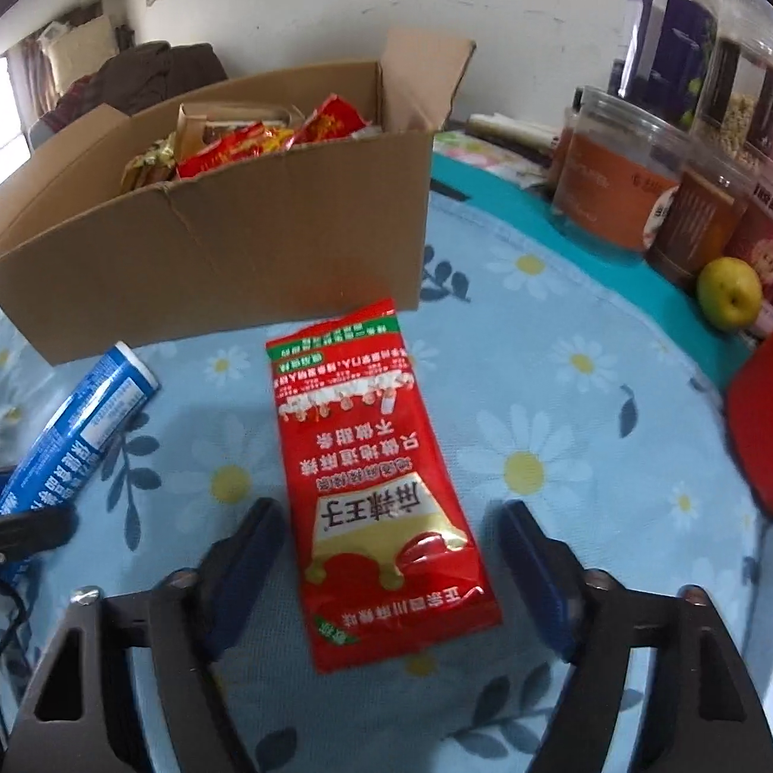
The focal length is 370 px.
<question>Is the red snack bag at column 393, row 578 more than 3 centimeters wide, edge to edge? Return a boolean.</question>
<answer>true</answer>
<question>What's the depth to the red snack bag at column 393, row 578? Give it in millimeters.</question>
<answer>102</answer>
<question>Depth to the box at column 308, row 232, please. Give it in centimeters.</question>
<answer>11.9</answer>
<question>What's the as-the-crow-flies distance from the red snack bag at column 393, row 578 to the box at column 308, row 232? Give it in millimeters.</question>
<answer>120</answer>
